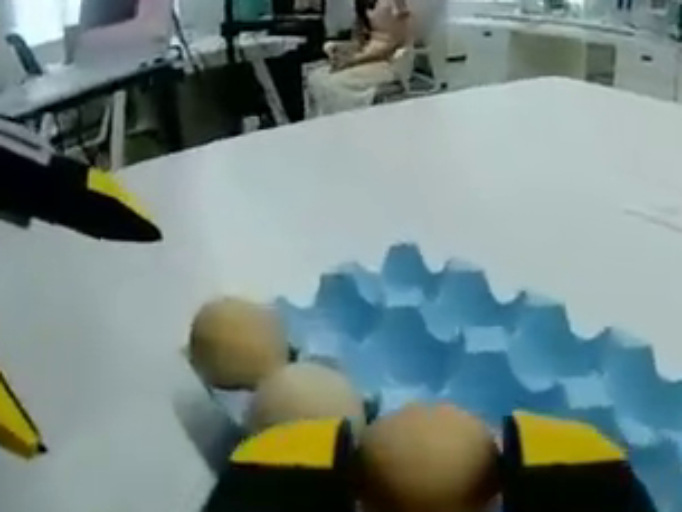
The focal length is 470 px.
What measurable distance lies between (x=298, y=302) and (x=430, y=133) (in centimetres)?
36.9

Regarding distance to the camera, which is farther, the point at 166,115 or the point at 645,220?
the point at 166,115

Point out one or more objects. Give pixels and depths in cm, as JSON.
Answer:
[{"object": "blue moulded-pulp egg tray", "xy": [602, 396], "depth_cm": 14.7}]

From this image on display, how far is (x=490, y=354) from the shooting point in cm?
17.8

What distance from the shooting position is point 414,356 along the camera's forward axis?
20.6cm

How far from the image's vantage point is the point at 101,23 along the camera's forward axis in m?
0.648

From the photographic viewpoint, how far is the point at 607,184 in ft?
1.335

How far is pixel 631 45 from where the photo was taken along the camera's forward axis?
1.988 meters

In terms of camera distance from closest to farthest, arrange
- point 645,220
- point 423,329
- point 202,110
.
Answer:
point 423,329, point 645,220, point 202,110

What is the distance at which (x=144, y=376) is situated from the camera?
23.3cm

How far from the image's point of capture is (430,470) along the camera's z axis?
103mm

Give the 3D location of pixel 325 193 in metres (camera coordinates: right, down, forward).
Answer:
(-0.015, -0.057, 0.428)

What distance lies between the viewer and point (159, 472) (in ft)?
0.593

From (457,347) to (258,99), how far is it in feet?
6.948

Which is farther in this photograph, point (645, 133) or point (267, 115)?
point (267, 115)

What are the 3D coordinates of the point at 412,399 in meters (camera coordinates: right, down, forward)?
(0.024, 0.053, 0.165)

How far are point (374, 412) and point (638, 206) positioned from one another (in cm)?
33.3

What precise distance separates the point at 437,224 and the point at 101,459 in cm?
28.5
